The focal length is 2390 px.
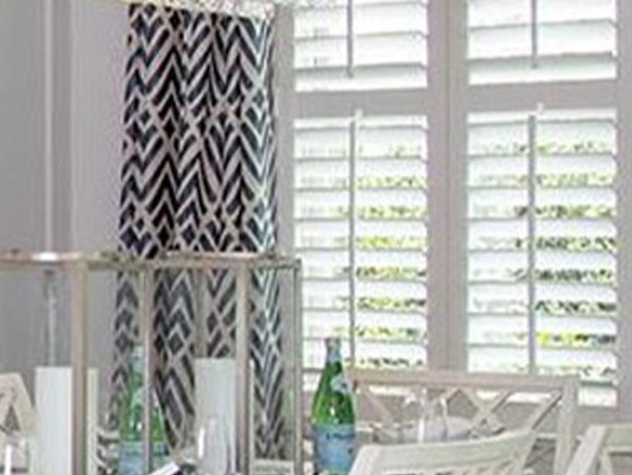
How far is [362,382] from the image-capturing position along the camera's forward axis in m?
4.75

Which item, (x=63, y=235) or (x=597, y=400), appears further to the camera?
(x=63, y=235)

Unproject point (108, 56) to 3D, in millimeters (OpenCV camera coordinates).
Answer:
(-497, -432, 5709)

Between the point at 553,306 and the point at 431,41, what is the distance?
645mm

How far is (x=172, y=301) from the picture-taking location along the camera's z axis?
5.50 meters

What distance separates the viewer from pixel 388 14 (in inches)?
206

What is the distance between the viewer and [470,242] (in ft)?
16.6

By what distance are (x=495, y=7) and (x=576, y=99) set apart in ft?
0.95

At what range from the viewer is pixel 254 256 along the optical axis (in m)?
3.89

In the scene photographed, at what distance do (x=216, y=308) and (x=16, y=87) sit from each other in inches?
31.7

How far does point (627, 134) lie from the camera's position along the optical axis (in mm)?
4847

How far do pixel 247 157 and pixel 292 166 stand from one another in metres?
0.14

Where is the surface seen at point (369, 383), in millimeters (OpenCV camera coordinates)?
(105, 289, 4742)

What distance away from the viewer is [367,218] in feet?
17.2

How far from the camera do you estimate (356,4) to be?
529 centimetres

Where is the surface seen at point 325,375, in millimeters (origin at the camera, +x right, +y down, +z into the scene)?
(17, 239, 4161)

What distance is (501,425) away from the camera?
4706 mm

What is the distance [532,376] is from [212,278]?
0.98m

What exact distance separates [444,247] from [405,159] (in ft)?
0.72

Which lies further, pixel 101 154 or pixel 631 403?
pixel 101 154
